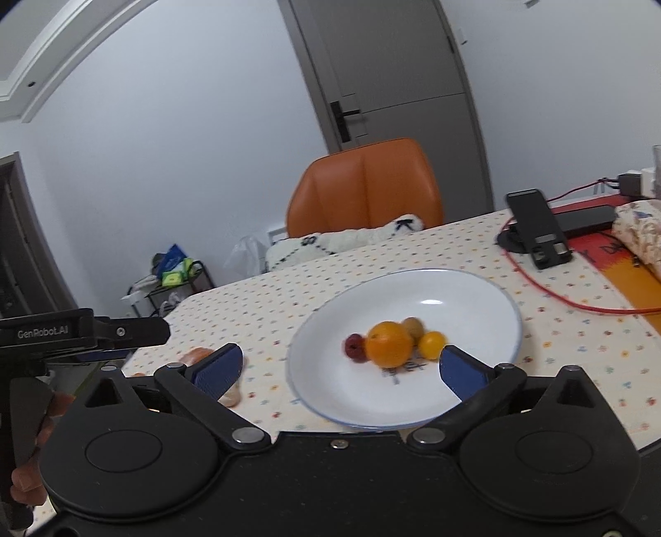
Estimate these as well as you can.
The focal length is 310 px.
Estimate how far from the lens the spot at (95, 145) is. around 1.58 m
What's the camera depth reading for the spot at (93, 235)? around 1.88 m
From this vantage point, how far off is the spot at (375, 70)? around 1.42 m
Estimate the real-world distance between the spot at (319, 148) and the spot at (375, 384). around 1.60 m
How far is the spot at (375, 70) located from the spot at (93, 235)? around 2.36 m
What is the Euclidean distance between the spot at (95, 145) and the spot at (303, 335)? around 2.39 m
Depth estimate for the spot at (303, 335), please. around 0.31 m
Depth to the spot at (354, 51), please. around 1.37 m
